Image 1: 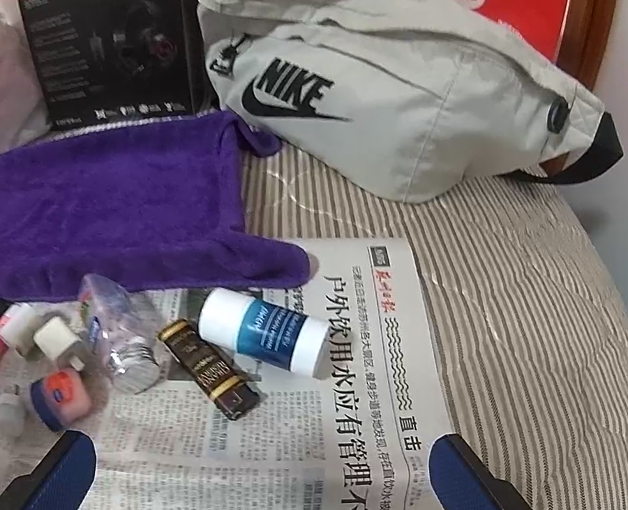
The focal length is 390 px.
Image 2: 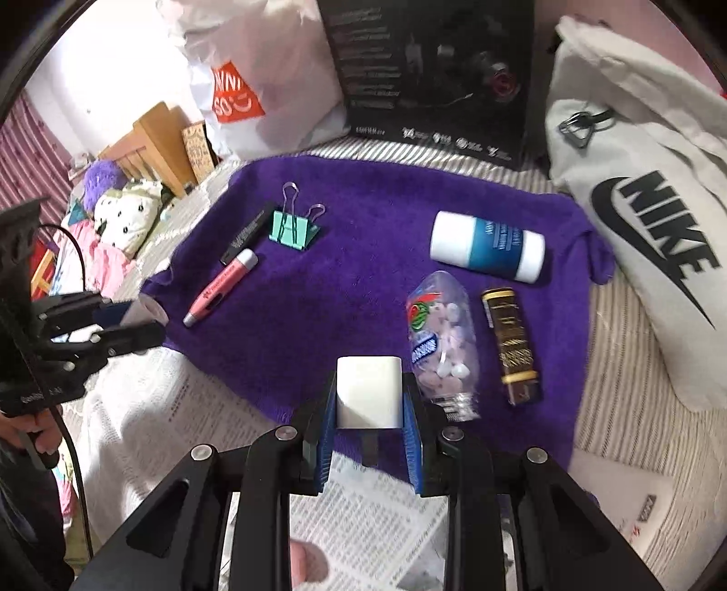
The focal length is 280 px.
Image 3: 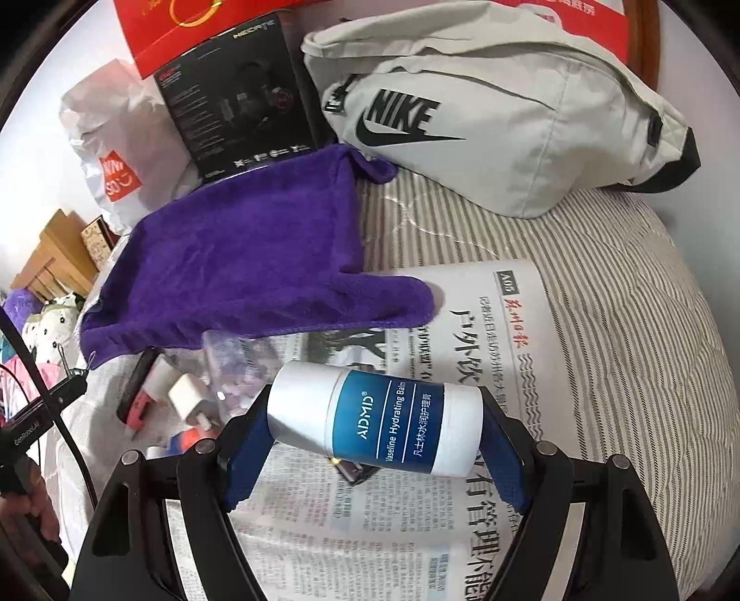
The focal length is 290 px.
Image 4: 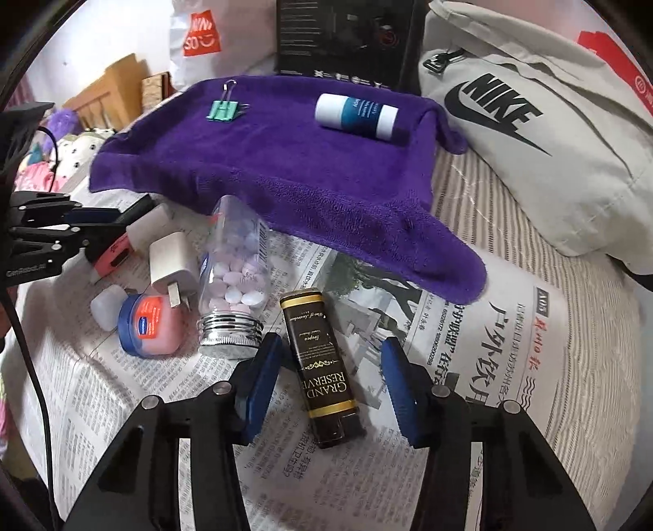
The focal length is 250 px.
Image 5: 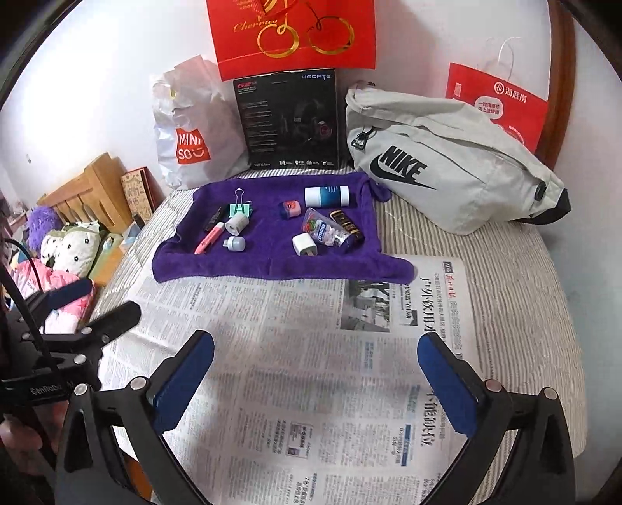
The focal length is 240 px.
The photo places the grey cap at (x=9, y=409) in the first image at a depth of 0.174m.
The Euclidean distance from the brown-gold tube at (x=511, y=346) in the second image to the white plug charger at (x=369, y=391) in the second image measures 0.099m.
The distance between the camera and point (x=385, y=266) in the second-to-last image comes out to 0.144m.
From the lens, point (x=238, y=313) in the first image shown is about 0.226m away.
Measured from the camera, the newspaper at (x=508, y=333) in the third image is 0.169m away.
